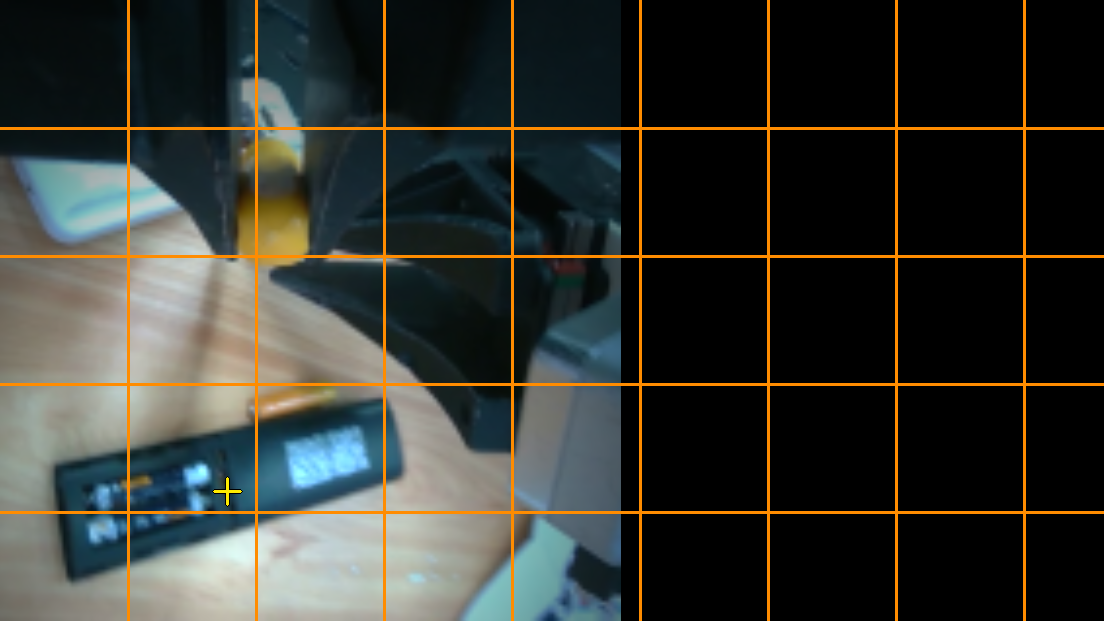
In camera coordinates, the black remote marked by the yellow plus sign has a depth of 211mm.
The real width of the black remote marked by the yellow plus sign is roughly 38mm.
